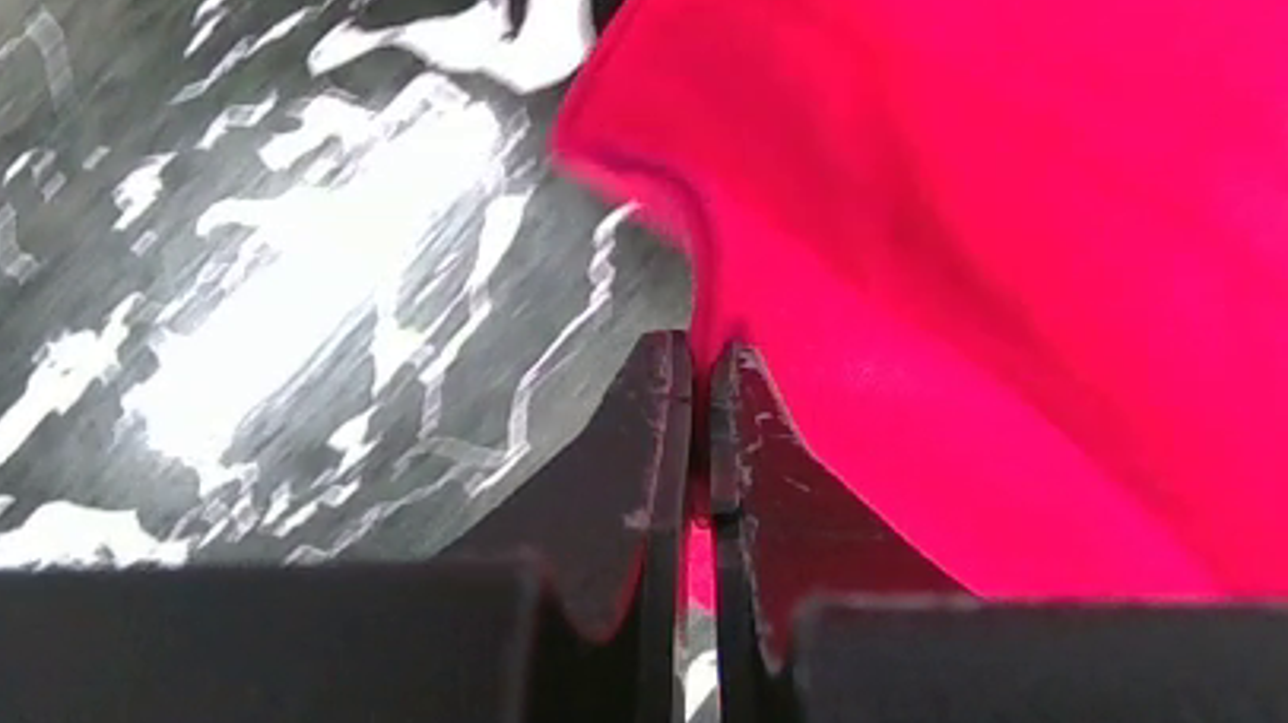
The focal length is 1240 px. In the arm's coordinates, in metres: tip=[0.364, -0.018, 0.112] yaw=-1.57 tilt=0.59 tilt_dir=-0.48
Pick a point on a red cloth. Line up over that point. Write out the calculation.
Red cloth: pixel (1178, 106)
Where the gripper would land: (558, 139)
Gap right in the image ~ 0.135 m
Gap up in the image ~ 0.000 m
Image right, in the arm's axes = (cos(yaw), sin(yaw)) = (cos(-1.57), sin(-1.57)) = (0.001, -1.000)
Image up, in the arm's axes = (-sin(yaw), cos(yaw)) = (1.000, 0.001)
Move = gap right * image right + gap up * image up = 0.135 * (0.001, -1.000) + 0.000 * (1.000, 0.001) = (0.000, -0.135) m
Target = tip + move = (0.364, -0.018) + (0.000, -0.135) = (0.364, -0.153) m
Distance to move = sqrt(0.000**2 + (-0.135)**2) = 0.135 m
Lined up to begin with (within 0.02 m)? 0.135 >= 0.02, so no
